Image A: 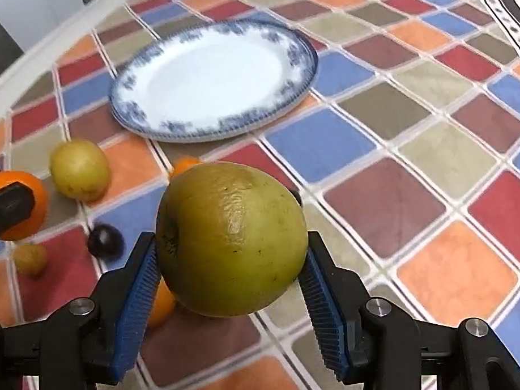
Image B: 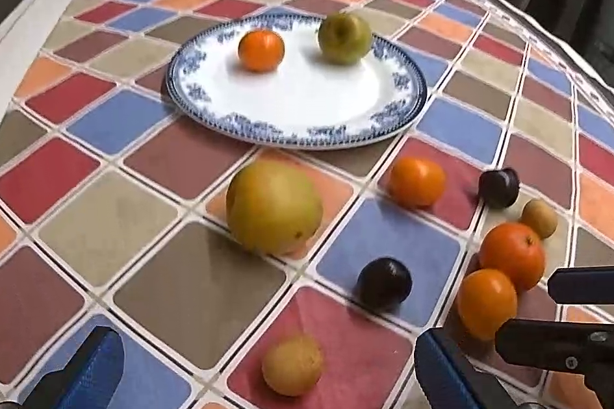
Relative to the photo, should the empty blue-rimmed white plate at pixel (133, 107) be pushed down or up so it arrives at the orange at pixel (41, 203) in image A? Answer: down
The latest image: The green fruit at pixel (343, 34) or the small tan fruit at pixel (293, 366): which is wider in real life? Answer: the green fruit
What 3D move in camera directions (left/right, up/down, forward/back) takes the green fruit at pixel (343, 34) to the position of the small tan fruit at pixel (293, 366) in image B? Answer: 2.1 in to the left / 8.7 in down / 6.2 in back
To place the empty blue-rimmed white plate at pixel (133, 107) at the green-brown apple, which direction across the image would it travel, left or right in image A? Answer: right
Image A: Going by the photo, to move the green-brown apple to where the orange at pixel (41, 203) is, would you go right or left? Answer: left
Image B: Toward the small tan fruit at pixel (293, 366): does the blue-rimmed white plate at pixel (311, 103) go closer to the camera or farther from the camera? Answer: closer
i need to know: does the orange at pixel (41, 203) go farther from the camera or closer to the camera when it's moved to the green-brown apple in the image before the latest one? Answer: closer
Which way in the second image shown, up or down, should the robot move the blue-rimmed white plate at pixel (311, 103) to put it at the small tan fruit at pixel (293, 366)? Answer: down
